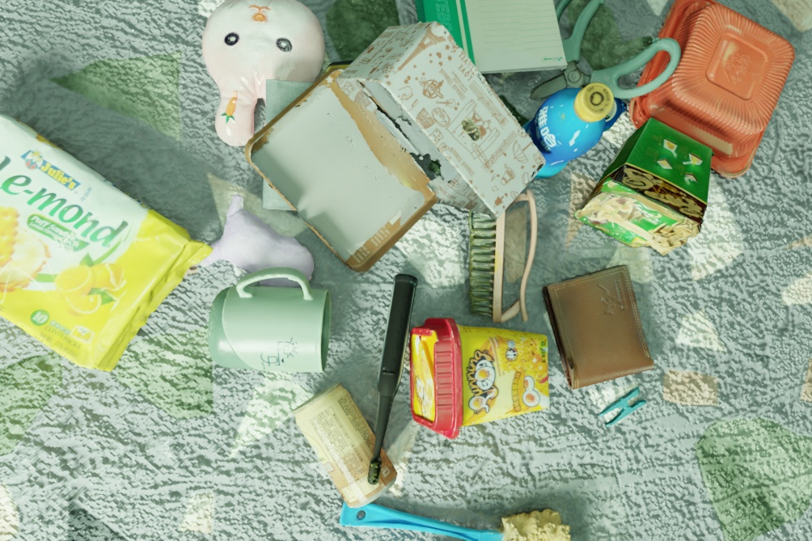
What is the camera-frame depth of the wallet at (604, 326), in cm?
82.1
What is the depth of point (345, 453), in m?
0.721
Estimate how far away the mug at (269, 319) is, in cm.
72.5
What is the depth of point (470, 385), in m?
0.701
